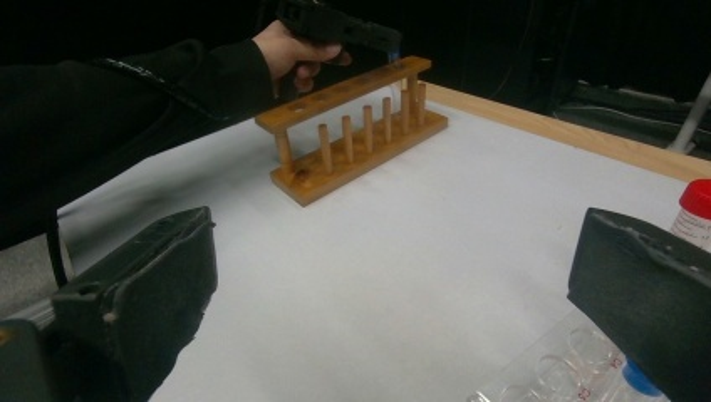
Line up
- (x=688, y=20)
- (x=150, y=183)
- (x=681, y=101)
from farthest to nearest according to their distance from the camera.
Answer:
(x=681, y=101), (x=688, y=20), (x=150, y=183)

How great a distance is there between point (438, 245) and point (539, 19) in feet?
4.457

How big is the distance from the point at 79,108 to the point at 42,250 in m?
1.407

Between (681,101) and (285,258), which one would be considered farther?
(681,101)

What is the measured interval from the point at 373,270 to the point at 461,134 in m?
0.256

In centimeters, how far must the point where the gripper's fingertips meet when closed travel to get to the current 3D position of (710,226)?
16.6

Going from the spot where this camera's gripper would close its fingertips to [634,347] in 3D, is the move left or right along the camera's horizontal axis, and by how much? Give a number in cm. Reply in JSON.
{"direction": "right", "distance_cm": 4.6}

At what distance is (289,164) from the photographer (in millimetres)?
406

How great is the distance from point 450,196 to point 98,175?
329 mm

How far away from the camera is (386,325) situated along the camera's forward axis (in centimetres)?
26.8

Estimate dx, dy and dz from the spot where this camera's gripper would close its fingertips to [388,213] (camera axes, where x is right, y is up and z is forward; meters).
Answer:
(0.025, -0.007, 0.255)

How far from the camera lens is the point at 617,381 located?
0.525ft

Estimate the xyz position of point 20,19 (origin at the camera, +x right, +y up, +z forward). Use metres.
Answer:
(-0.725, 0.394, 0.790)

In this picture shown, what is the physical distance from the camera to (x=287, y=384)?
0.239 meters

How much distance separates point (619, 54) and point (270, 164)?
2.085 m

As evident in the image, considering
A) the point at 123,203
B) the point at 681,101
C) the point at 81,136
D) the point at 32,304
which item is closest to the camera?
the point at 81,136

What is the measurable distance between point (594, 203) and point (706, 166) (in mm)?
184

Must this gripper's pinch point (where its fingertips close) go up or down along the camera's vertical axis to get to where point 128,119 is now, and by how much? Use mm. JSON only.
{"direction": "up", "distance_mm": 76}

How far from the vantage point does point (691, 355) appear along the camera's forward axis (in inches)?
2.42

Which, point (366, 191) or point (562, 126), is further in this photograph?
point (562, 126)

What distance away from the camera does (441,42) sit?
1.568 meters

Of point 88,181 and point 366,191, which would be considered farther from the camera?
point 366,191

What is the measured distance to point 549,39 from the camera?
145.1 cm

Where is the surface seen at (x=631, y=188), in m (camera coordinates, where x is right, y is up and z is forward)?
(0.279, 0.012, 0.365)

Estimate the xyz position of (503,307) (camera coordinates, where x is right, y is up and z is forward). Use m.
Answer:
(0.111, -0.080, 0.271)

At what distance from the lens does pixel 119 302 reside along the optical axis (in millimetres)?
56

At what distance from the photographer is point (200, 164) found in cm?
47.7
